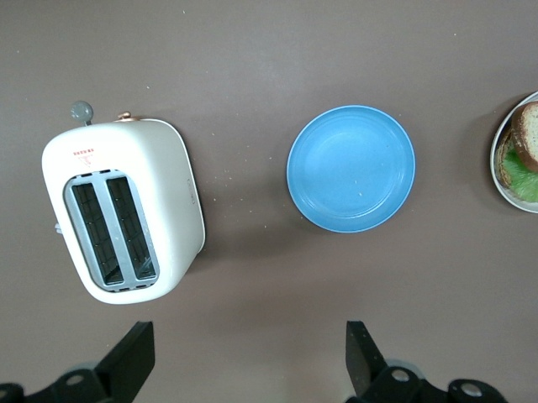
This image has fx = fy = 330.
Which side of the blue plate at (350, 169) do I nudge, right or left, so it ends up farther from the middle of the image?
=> Left
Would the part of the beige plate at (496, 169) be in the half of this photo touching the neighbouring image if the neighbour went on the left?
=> No
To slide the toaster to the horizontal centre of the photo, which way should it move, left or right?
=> Right
